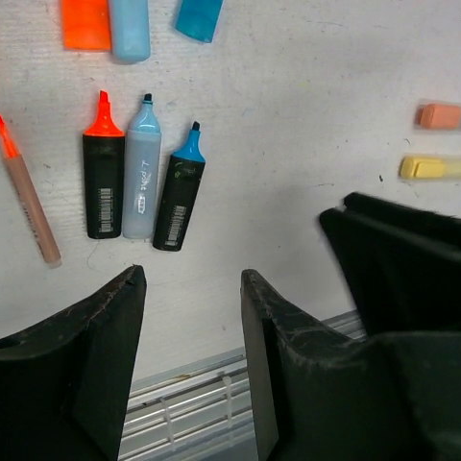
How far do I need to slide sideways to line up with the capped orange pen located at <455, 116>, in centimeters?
25.0 cm right
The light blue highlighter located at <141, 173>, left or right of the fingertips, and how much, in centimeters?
4.0 cm left
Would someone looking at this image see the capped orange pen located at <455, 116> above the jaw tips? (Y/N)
Y
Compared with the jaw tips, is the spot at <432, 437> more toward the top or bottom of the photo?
bottom
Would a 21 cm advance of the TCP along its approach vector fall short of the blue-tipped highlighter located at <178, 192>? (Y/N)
N
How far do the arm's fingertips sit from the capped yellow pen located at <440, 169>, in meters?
0.352 m
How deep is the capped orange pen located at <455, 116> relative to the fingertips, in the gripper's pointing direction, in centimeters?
24.2 cm
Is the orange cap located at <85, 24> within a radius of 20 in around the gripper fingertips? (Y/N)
Y
